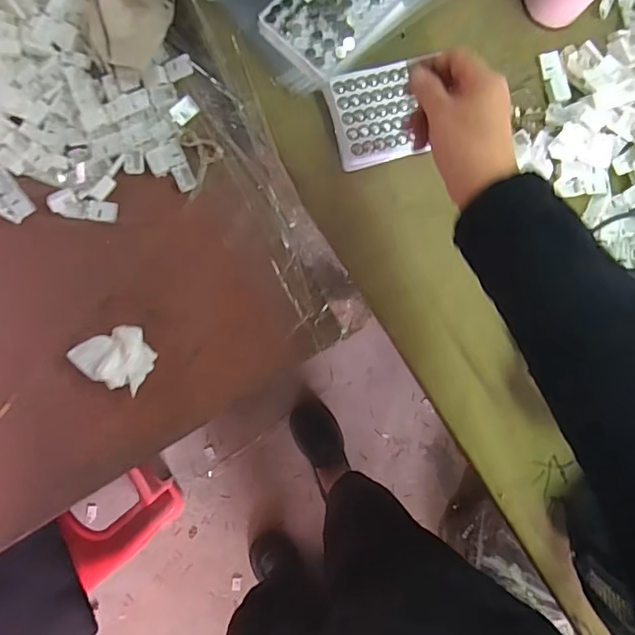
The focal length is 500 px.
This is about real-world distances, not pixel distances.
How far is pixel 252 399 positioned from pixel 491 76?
1.007 meters

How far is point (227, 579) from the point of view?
1.190 metres

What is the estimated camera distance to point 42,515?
501 mm

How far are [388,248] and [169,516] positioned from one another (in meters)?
0.950

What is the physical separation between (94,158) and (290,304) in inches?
9.82

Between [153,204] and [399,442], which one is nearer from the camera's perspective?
[153,204]

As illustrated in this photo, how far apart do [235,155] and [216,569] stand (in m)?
1.013

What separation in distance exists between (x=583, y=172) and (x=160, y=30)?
1.473ft

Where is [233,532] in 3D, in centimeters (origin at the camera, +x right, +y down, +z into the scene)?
(-19.7, 50.1, 119.4)

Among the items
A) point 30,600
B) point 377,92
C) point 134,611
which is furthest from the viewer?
point 134,611

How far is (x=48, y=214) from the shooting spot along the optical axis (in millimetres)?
511

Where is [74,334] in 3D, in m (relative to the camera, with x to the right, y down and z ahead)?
(-0.245, 0.017, 0.505)

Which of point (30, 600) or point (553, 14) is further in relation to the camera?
point (30, 600)

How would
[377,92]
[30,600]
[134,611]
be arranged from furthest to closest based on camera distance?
[134,611], [30,600], [377,92]

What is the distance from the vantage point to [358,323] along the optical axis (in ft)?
1.802

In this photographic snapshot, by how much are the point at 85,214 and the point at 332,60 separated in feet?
0.971

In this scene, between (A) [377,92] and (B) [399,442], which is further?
(B) [399,442]

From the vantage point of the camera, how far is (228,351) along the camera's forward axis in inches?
20.46

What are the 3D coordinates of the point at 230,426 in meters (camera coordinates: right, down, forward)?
(-0.213, 0.264, 1.234)

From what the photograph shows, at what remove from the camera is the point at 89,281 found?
511 mm

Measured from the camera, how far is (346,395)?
1.257 m

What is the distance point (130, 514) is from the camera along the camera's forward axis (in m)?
0.973

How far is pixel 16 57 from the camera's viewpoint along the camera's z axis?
1.603ft
